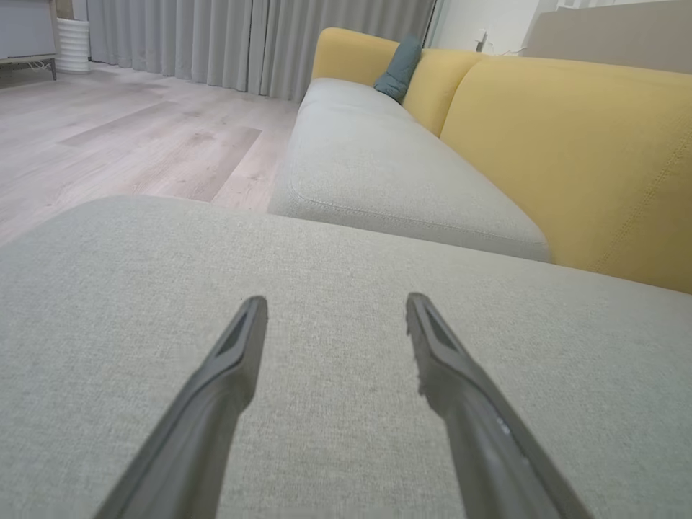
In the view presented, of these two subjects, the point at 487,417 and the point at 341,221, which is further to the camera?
the point at 341,221

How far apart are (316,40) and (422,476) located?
3.83m

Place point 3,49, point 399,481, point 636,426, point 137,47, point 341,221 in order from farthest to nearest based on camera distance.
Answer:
point 137,47 → point 3,49 → point 341,221 → point 636,426 → point 399,481

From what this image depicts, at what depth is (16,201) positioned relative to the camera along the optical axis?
1.01 m

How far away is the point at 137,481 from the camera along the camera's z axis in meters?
0.05

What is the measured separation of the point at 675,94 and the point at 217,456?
854 mm

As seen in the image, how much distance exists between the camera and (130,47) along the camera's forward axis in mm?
3256

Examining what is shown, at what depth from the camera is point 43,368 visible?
0.659ft

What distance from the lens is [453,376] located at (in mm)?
76

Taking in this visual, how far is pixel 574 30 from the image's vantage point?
1.33 meters

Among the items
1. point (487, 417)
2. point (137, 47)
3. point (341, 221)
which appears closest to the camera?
point (487, 417)

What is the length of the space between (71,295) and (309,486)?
0.23 metres

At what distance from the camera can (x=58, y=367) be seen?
0.667ft

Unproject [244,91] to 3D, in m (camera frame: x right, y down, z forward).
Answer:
(-1.007, -1.664, 3.507)

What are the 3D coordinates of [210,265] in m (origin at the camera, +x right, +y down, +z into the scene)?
(-0.125, 0.006, 0.322)

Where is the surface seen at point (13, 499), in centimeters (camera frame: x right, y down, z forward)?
(-15.5, 11.2, 14.4)

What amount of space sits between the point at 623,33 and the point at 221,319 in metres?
1.47

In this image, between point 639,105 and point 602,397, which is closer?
point 602,397

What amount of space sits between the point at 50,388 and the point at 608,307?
1.718 ft

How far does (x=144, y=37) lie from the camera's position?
127.12 inches

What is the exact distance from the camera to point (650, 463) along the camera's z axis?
231 millimetres

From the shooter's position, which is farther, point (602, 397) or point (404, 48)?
point (404, 48)

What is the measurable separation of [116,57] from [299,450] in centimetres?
430.5
